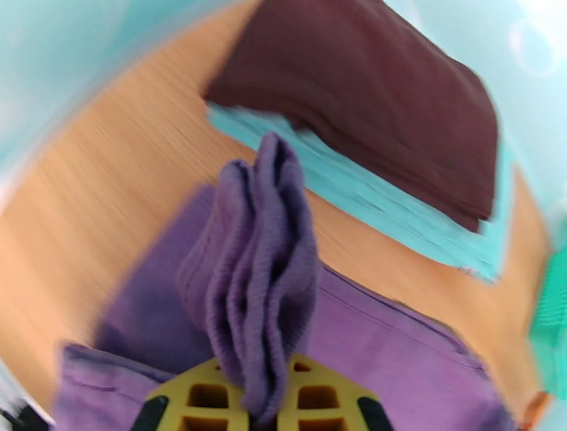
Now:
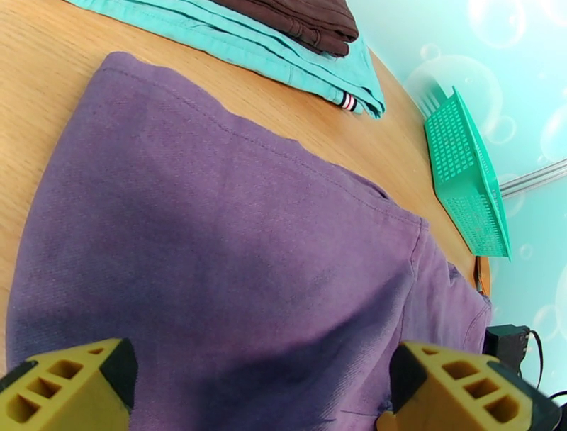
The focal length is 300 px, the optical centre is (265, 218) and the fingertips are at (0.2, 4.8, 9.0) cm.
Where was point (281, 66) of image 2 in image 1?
[420, 242]
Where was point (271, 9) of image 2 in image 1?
[429, 193]
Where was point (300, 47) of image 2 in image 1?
[441, 224]
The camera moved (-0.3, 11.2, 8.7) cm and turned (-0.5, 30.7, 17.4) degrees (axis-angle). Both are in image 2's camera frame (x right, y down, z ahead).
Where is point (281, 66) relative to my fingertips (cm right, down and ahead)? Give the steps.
In image 1: (420, 242)
Lens distortion: too large to triangulate
Depth by eye: about 22.4 cm
Right of the camera: about 1.3 cm
Down from the camera: about -12.6 cm
Offset = (right, down, depth) - fingertips = (1.3, -12.6, 22.4) - (0.2, 4.8, 9.0) = (1.1, -17.4, 13.4) cm
If I closed now, would that point be between the fingertips? no
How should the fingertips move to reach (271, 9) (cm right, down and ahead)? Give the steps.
In image 1: (429, 193)
Lens distortion: too large to triangulate
Depth by eye: about 20.4 cm
Right of the camera: about 0.5 cm
Down from the camera: about -17.6 cm
Offset = (right, down, depth) - fingertips = (0.5, -17.6, 20.4) - (0.2, 4.8, 9.0) = (0.3, -22.4, 11.4) cm
If I closed now, would that point be between the fingertips? no
